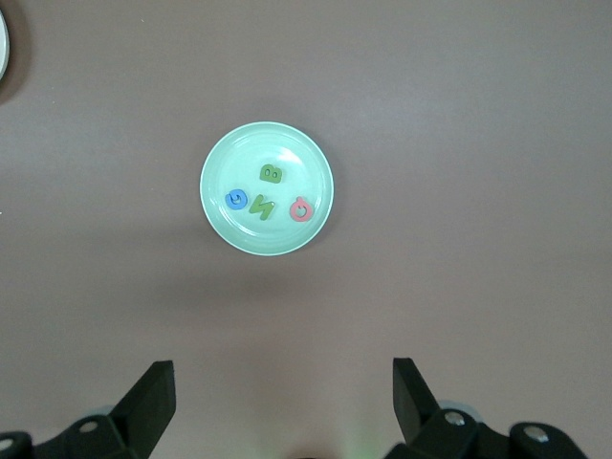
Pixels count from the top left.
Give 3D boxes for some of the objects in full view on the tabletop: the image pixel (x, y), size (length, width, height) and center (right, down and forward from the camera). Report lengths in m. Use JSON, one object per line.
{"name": "mint green plate", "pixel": [267, 188], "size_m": [0.194, 0.193, 0.022], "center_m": [-0.058, -0.060, 0.563]}

